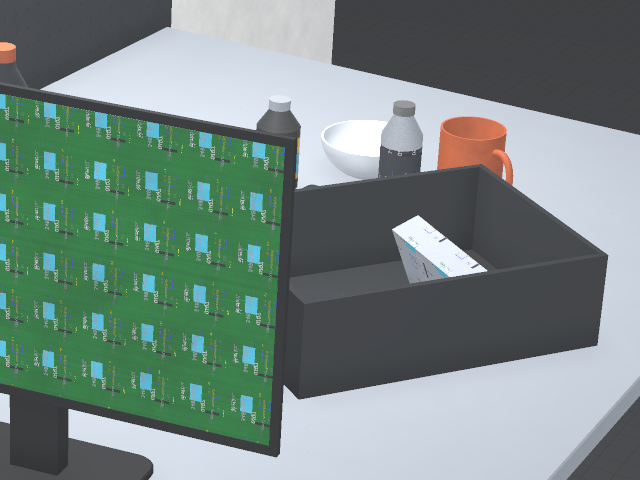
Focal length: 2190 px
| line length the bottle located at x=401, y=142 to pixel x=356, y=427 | 0.63m |
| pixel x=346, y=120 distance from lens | 3.29m |
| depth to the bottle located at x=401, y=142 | 2.95m |
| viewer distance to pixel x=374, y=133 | 3.15m |
